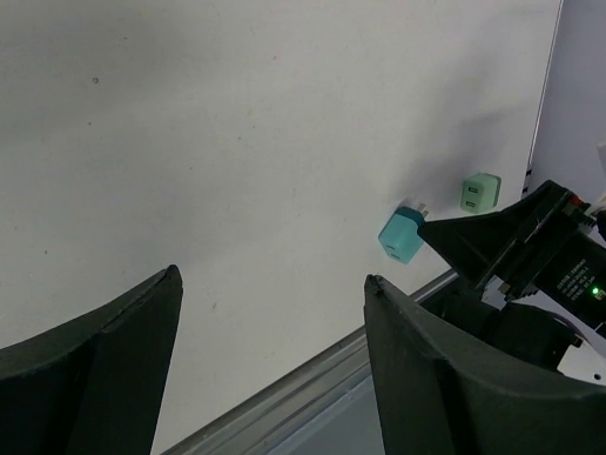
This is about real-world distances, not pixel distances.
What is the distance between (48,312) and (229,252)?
12.6 cm

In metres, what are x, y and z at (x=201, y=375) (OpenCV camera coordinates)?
(-0.080, 0.116, 0.358)

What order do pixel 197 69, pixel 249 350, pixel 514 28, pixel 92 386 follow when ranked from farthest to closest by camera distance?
pixel 514 28 → pixel 249 350 → pixel 197 69 → pixel 92 386

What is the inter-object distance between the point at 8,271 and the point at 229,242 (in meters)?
0.143

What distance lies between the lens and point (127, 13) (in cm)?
24.0

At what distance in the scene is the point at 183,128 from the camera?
0.928 feet

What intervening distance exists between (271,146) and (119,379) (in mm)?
257

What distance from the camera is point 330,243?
41.9 centimetres

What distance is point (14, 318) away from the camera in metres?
0.247

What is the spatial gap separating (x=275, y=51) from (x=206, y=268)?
0.159 metres

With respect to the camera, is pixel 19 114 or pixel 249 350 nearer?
pixel 19 114

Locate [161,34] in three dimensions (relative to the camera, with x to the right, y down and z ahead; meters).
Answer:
(-0.080, -0.108, 0.255)

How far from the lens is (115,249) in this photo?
0.906 feet

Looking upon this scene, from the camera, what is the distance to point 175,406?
0.350 m

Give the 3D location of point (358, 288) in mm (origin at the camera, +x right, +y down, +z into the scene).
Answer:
(57, 63, 473)

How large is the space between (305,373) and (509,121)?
41.0 cm

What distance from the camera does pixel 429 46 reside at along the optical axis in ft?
1.410

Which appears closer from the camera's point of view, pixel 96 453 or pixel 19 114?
pixel 96 453

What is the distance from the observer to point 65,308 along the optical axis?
265mm

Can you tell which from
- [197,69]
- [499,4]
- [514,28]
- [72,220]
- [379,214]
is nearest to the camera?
[72,220]

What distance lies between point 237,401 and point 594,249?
1.029ft

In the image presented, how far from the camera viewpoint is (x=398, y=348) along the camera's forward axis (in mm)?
101

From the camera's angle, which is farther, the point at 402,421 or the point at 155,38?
the point at 155,38
